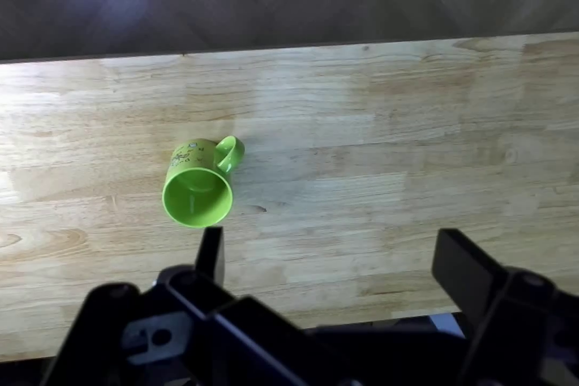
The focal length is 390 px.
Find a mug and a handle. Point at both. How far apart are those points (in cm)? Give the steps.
Mug: at (197, 188), depth ≈ 56.7 cm
Handle: at (230, 148), depth ≈ 51.4 cm
Gap in the image plane ≈ 7.3 cm
Depth gap = 56.7 - 51.4 = 5.3 cm
Total distance = √(gap in the image plane² + depth gap²) = √(7.3² + 5.3²) = 9.0 cm
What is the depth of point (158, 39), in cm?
126.6
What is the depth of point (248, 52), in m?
0.494
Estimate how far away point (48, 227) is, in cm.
58.7
